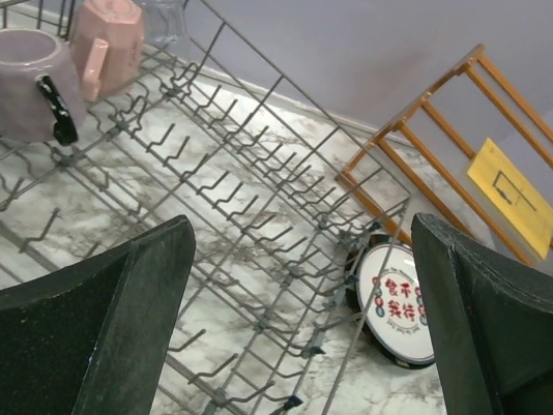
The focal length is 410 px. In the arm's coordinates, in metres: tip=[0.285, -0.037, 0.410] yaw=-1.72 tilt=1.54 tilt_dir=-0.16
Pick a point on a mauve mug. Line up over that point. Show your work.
Mauve mug: at (35, 105)
Going straight down, the gripper lands at: (100, 390)
Error right in the image: about -0.148 m
Error up in the image: about 0.212 m
Image right, in the arm's axes = (cos(yaw), sin(yaw)) = (cos(-1.72), sin(-1.72)) = (-0.149, -0.989)
Image up, in the arm's axes = (-sin(yaw), cos(yaw)) = (0.989, -0.149)
Move = error right * image right + error up * image up = -0.148 * (-0.149, -0.989) + 0.212 * (0.989, -0.149) = (0.232, 0.115) m
Goal = tip + move = (0.285, -0.037) + (0.232, 0.115) = (0.517, 0.078) m
Distance to move = sqrt(0.232^2 + 0.115^2) = 0.259 m
Already lined up (within 0.02 m)? 0.259 >= 0.02, so no
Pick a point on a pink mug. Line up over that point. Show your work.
Pink mug: at (107, 34)
Going straight down, the gripper lands at: (100, 390)
Error right in the image: about -0.122 m
Error up in the image: about 0.327 m
Image right, in the arm's axes = (cos(yaw), sin(yaw)) = (cos(-1.72), sin(-1.72)) = (-0.149, -0.989)
Image up, in the arm's axes = (-sin(yaw), cos(yaw)) = (0.989, -0.149)
Move = error right * image right + error up * image up = -0.122 * (-0.149, -0.989) + 0.327 * (0.989, -0.149) = (0.342, 0.072) m
Goal = tip + move = (0.285, -0.037) + (0.342, 0.072) = (0.627, 0.035) m
Distance to move = sqrt(0.342^2 + 0.072^2) = 0.349 m
Already lined up (within 0.02 m)? 0.349 >= 0.02, so no
